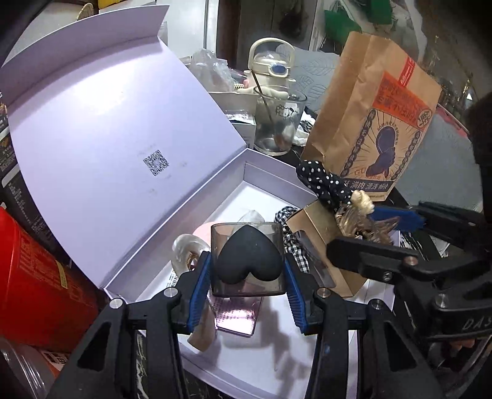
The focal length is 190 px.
> For my lab report, what is the width of the black heart-shaped sponge (centimetres)? Roughly is fine. Use a full sentence.
The real-world width of the black heart-shaped sponge is close to 3 centimeters.
> Give me the direct distance from the brown paper bag at (378,117) to the spoon at (265,102). Give it in centimetres. Roughly is fine. Use a full sentence.
The 3D distance between the brown paper bag and the spoon comes to 18 centimeters.
> Can you estimate how far the cream kettle-shaped bottle at (271,64) is from the open lavender gift box at (277,172) (centimetres)? Roughly is fine. Use a full sentence.
The distance from the open lavender gift box to the cream kettle-shaped bottle is 23 centimeters.
